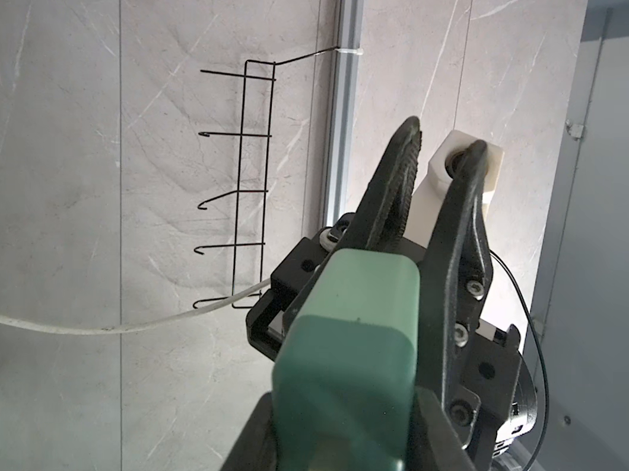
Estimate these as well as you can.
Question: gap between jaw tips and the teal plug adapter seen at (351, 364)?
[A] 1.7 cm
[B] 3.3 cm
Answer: [B]

